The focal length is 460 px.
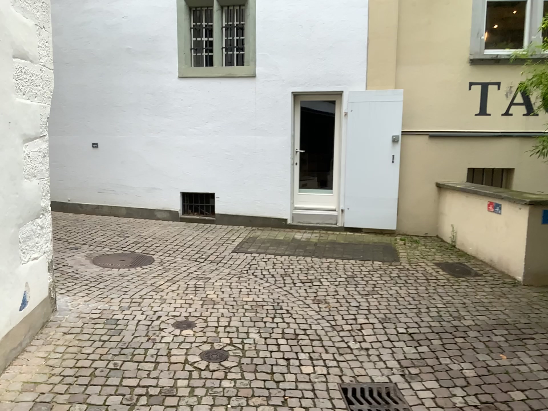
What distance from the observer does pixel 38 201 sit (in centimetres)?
354

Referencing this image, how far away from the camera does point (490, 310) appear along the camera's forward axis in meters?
4.25

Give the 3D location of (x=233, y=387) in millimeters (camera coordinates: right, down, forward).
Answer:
(-228, 1144, 2875)

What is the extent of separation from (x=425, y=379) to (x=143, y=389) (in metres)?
1.85

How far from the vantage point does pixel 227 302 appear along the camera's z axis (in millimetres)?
4375

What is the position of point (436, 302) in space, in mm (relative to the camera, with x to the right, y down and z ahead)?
(1640, 943, 4477)

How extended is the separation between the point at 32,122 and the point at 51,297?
150cm

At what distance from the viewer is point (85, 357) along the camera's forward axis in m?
3.15

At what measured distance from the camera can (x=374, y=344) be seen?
11.7 ft

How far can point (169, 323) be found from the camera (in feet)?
12.5

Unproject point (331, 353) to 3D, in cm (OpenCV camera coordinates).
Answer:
(47, 110, 342)

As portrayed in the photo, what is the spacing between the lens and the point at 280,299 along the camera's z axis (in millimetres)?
4500

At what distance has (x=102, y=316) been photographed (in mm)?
3852

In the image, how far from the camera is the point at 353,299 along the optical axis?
455 centimetres

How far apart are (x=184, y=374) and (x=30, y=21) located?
2.75m

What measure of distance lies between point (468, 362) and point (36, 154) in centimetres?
353
